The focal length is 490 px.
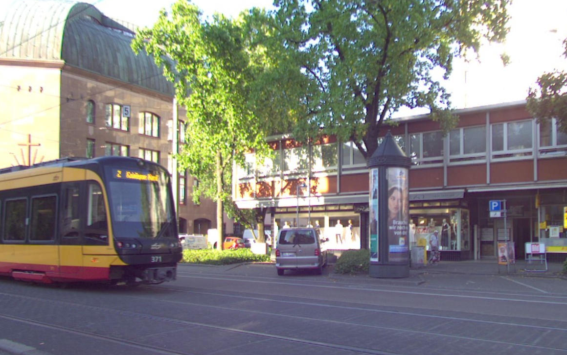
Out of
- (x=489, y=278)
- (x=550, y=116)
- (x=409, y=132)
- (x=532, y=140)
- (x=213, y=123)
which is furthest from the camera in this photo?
(x=213, y=123)

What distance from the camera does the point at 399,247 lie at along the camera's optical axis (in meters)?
17.5

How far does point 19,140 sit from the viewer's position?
43705 millimetres

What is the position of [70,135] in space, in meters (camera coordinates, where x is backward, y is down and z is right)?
(-45.20, -3.51, -18.89)

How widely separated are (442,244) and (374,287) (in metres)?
14.3

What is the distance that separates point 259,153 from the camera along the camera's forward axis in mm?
29744

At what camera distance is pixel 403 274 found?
56.9ft

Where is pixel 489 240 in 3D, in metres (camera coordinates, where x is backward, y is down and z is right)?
(-29.73, 3.85, 12.97)

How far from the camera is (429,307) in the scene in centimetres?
1020

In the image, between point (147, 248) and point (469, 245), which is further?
point (469, 245)

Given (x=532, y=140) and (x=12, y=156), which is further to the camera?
(x=12, y=156)

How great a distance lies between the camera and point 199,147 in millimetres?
32265

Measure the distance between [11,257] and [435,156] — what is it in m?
25.8

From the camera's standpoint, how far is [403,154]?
58.8 ft

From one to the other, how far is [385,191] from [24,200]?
1156 centimetres

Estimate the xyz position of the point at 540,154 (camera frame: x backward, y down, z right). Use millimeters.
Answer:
(-23442, -1087, 12623)

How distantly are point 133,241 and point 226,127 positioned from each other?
2086 cm

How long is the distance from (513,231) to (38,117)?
3911 centimetres

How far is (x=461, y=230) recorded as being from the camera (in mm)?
27170

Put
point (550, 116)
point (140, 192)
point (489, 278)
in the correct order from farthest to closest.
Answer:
point (550, 116) > point (489, 278) > point (140, 192)

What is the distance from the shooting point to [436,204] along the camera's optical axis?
1137 inches

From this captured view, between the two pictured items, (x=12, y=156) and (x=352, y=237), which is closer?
(x=352, y=237)

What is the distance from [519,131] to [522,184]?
8.56 ft
